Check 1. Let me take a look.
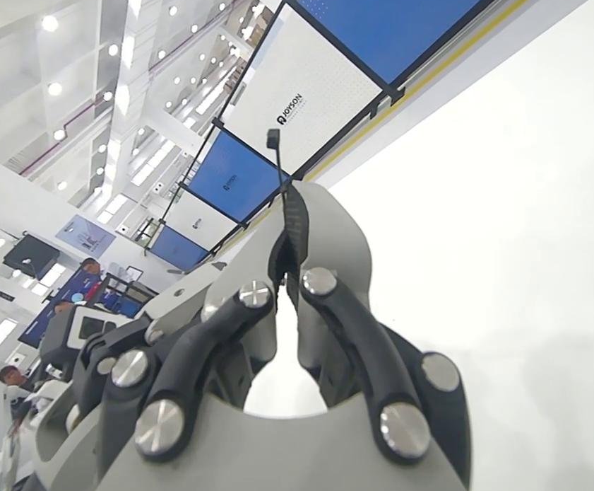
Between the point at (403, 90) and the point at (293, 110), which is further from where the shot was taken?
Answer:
point at (293, 110)
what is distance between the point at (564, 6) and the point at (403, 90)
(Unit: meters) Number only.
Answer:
1.03
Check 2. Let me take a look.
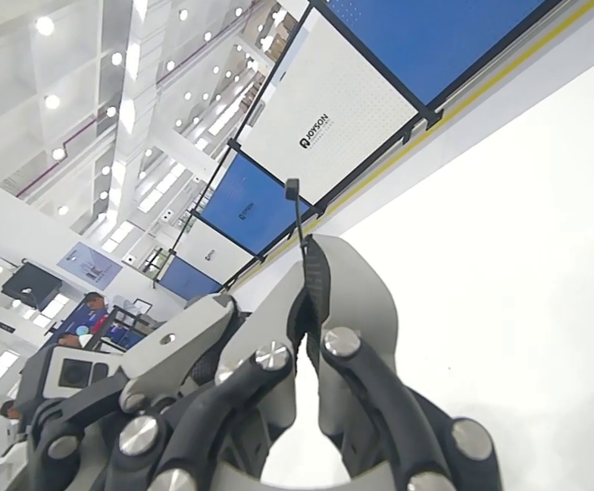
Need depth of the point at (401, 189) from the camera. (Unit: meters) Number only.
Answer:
2.11
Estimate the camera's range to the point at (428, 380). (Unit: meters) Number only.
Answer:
0.26
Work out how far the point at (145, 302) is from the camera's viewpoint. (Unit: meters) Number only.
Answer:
5.29
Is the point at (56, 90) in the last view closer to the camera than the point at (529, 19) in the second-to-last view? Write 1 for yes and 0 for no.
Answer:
0
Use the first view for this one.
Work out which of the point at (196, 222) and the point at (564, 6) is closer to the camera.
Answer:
point at (564, 6)
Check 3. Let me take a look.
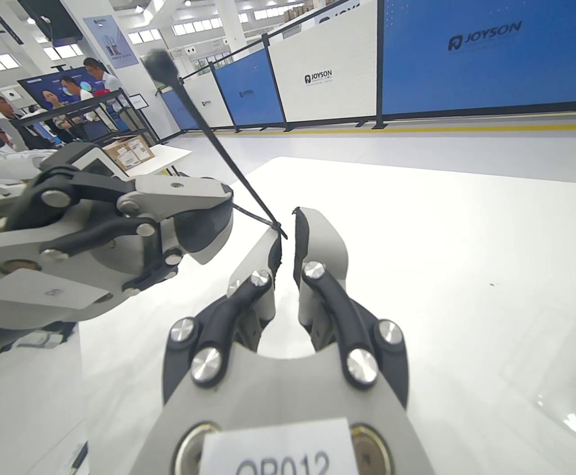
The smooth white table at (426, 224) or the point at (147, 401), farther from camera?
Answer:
smooth white table at (426, 224)
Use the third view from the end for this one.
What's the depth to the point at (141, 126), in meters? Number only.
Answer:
6.83
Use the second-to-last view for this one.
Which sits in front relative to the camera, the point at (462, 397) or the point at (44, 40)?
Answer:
point at (462, 397)
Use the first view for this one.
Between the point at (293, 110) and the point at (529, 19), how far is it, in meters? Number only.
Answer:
1.73
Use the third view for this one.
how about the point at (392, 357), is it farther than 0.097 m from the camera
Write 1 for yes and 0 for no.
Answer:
0
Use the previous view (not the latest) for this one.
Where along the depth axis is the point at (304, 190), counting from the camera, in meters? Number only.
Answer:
3.31
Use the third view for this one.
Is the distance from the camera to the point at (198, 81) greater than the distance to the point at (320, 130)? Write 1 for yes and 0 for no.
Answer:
1
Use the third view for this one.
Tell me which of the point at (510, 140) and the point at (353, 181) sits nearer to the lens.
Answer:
point at (353, 181)
